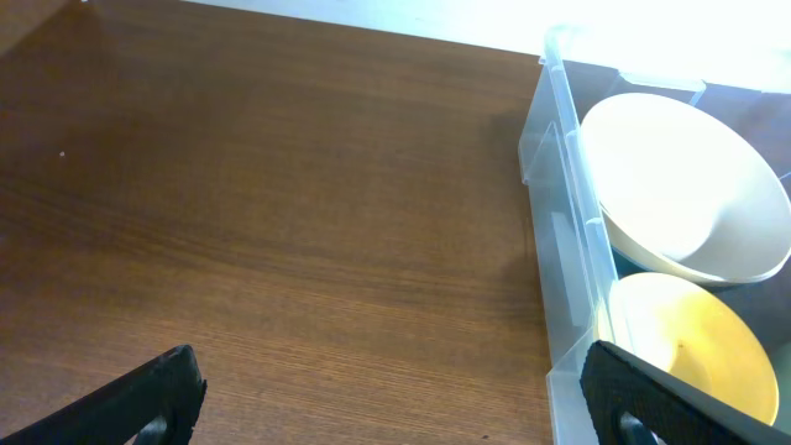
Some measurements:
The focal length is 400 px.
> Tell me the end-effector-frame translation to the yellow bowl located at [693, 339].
right: 24.1 cm; down: 15.4 cm; forward: 17.8 cm
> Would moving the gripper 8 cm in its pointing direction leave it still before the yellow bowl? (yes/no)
yes
